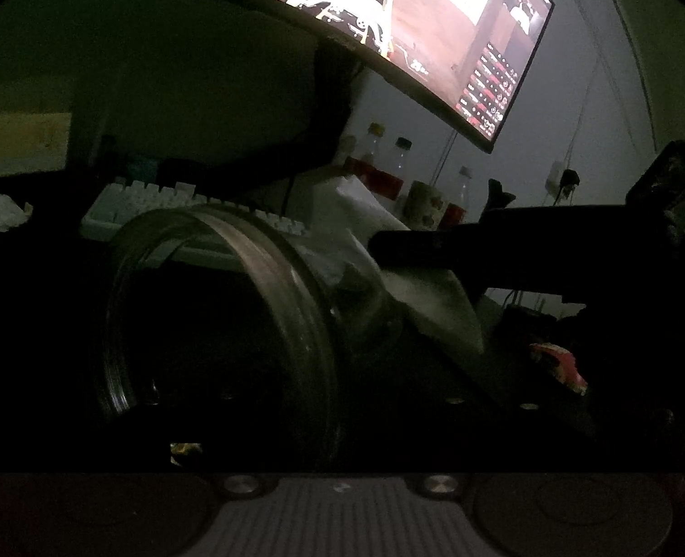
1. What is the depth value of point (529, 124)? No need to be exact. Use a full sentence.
Seen from the camera, point (529, 124) lies at a depth of 83 centimetres.
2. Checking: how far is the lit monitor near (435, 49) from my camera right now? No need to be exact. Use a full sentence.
The lit monitor near (435, 49) lies at roughly 34 centimetres from the camera.
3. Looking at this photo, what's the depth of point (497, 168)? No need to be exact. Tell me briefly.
From the lens, point (497, 168) is about 85 centimetres away.
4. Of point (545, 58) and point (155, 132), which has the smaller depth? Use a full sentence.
Comparing point (545, 58) with point (155, 132), the nearer to the camera is point (155, 132).
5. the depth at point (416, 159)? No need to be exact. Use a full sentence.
As far as I can tell, point (416, 159) is 72 centimetres from the camera.
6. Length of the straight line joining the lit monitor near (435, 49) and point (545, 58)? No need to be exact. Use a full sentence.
The real-world distance between the lit monitor near (435, 49) and point (545, 58) is approximately 77 centimetres.
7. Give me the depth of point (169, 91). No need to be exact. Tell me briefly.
Point (169, 91) appears at a camera distance of 43 centimetres.
